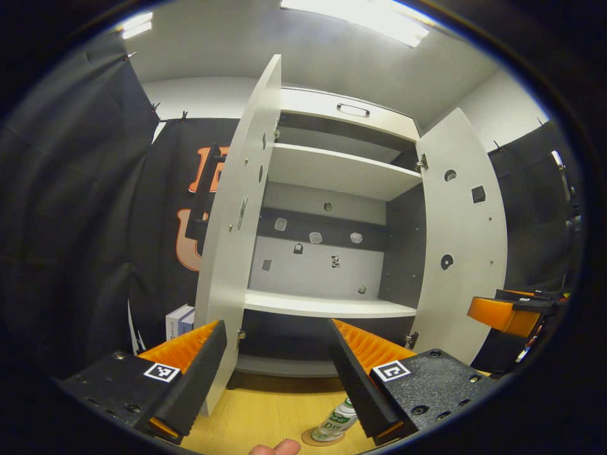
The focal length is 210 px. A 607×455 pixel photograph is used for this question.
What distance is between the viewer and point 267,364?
1.325 ft

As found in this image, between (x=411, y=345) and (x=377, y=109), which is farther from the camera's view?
(x=377, y=109)

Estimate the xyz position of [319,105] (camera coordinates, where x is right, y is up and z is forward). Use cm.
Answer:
(6.6, 44.0, 53.8)

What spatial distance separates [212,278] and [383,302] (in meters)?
0.63

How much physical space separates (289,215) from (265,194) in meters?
0.13

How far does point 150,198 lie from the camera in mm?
741

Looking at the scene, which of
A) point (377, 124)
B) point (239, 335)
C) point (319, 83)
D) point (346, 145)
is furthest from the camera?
point (319, 83)

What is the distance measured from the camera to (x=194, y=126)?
35.76 inches

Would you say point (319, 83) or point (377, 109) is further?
point (319, 83)

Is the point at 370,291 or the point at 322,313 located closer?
the point at 322,313

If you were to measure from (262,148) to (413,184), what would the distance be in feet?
1.64

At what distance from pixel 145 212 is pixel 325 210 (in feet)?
2.63

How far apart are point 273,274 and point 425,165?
0.66 meters

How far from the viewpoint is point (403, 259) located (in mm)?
613

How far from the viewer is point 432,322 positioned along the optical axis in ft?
1.25

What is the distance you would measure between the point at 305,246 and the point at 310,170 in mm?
300

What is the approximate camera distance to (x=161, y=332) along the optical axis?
0.67 metres

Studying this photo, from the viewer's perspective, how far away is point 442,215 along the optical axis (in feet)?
1.44

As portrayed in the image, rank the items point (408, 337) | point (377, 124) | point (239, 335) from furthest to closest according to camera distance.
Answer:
point (377, 124) → point (408, 337) → point (239, 335)

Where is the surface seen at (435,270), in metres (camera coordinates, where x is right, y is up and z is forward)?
(0.348, -0.122, 0.432)

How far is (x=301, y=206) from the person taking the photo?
0.75 meters

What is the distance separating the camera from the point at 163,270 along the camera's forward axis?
745 mm

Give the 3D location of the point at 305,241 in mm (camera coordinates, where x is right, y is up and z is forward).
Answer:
(9, -58, 731)
